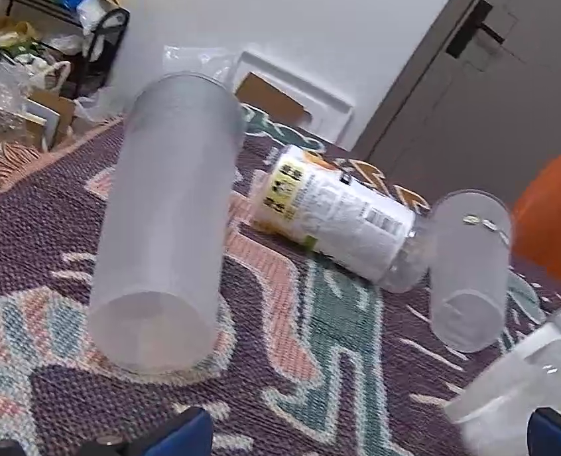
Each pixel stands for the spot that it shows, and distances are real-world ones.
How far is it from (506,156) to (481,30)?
484 mm

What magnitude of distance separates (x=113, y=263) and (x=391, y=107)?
1636mm

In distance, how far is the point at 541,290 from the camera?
520 millimetres

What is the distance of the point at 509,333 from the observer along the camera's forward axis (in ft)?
1.33

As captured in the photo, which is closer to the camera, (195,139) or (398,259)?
(195,139)

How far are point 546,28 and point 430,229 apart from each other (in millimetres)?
1546

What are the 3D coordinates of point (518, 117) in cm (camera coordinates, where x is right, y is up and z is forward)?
(84.4, 42.6, 162.3)

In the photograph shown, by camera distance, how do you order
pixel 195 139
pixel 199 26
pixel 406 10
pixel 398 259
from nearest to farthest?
pixel 195 139 → pixel 398 259 → pixel 406 10 → pixel 199 26

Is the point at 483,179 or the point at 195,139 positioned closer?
the point at 195,139

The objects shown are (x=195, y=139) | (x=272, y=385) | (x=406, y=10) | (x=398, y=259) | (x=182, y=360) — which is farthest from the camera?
(x=406, y=10)

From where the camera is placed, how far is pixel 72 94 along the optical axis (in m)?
1.64

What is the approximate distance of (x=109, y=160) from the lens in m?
0.35

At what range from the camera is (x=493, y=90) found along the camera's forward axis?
1600 mm

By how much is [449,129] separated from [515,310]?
4.503 feet

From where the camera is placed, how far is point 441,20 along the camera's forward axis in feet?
5.04

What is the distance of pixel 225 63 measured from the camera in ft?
5.31

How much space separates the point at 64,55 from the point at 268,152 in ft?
4.75

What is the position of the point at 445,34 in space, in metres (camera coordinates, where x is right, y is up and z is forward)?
(0.538, 0.689, 1.555)

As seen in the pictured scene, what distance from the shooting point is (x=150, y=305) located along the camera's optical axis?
18.8 cm

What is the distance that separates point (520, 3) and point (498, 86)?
0.32 m

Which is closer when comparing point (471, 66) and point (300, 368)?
point (300, 368)

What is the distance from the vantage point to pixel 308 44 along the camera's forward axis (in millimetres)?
1681

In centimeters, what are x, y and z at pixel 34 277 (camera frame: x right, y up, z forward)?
(-12.7, -2.1, 22.9)
